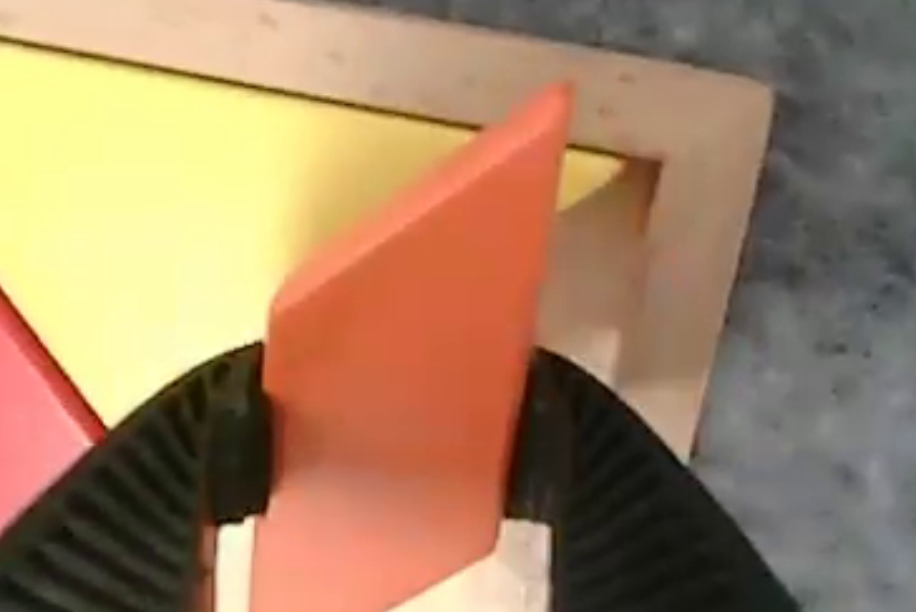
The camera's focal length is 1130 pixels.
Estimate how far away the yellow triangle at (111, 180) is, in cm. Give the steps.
Actual size ~ 4.1 cm
Endpoints: (73, 384), (134, 65)
Apparent size = sqrt((134 - 73)**2 + (384 - 65)**2) = 325 px
Distance = focal length * actual size / apparent size = 1130 * 4.1 / 325 = 14.3 cm
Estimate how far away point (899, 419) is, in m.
0.13
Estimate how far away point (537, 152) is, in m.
0.10
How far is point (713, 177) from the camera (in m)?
0.12
